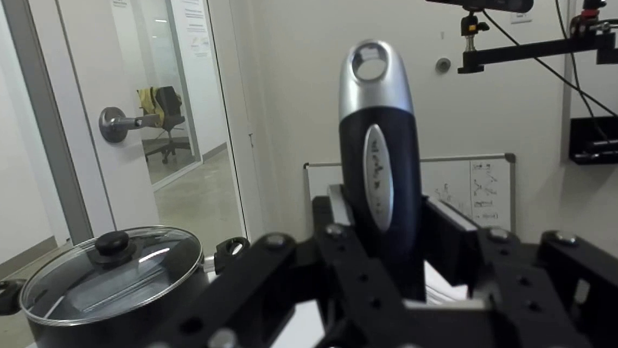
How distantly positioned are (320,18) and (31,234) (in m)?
2.345

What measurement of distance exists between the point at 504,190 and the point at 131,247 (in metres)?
1.620

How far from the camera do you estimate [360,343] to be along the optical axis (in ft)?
0.285

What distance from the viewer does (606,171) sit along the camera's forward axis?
5.444 ft

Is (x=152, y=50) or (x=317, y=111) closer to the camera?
(x=317, y=111)

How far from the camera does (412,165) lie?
146 millimetres

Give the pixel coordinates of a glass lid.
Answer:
[135,280]

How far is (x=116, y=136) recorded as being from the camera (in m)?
1.016

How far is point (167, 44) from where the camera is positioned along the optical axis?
13.773 feet

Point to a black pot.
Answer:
(87, 340)

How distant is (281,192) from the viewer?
213.7 centimetres

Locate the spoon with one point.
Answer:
(379, 172)

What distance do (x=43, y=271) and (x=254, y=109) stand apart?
4.899ft

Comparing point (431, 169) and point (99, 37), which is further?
point (431, 169)

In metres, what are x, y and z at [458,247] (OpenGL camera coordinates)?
(0.048, -0.023, -0.128)

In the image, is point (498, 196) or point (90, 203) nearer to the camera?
point (90, 203)

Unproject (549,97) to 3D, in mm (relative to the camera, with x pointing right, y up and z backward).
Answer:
(964, 308, -1609)

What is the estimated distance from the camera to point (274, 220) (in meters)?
2.183

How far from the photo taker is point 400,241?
144 mm

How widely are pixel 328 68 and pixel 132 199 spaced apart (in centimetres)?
110.2
